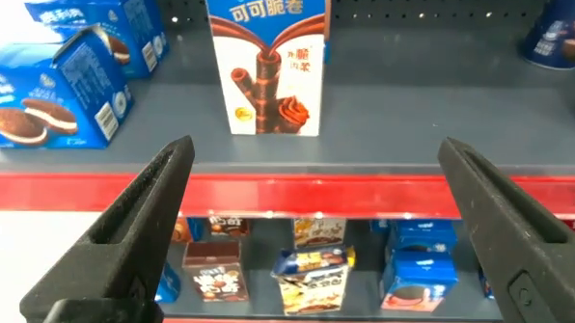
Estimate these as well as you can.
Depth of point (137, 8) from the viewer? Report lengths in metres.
0.332 m.

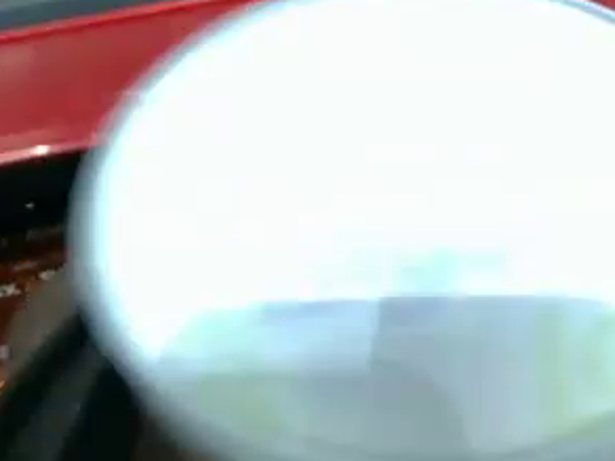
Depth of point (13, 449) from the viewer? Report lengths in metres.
0.084 m.

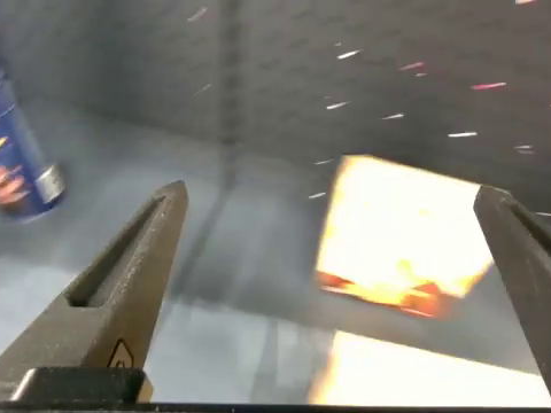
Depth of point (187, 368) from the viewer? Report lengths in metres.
0.326 m.

